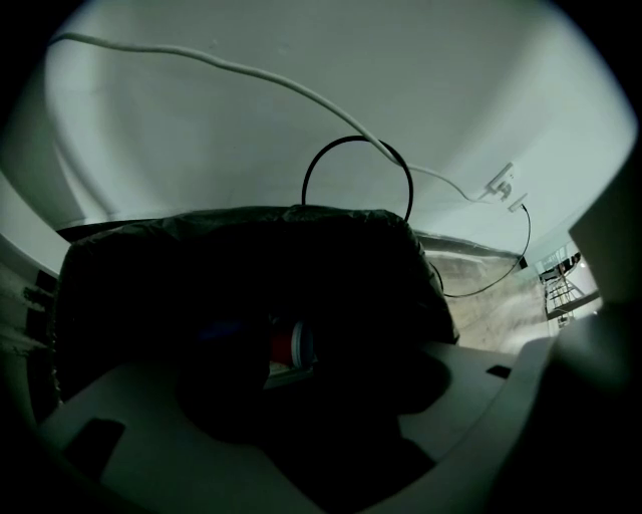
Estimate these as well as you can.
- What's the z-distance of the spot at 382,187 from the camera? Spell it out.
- twenty-seven centimetres
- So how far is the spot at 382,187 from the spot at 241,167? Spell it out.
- twenty-six centimetres
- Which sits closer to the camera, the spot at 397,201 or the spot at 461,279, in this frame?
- the spot at 397,201
